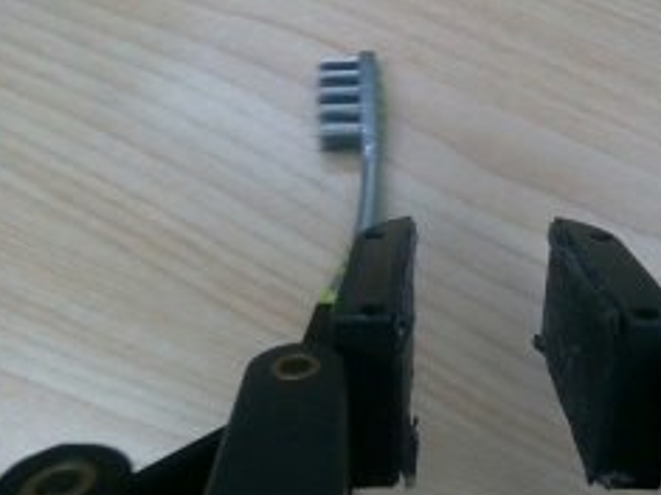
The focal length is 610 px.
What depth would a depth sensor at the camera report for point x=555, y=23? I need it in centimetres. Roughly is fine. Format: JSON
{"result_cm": 18}

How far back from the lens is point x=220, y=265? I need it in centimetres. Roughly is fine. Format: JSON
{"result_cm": 16}

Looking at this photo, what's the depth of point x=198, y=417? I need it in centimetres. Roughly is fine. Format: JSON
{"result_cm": 15}

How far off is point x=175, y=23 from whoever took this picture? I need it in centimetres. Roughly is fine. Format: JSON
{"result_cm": 19}

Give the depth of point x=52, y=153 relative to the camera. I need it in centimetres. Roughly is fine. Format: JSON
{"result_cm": 18}

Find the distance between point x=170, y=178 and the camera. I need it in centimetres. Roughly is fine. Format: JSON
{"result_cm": 17}

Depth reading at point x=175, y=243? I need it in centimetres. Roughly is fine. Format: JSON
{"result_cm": 17}

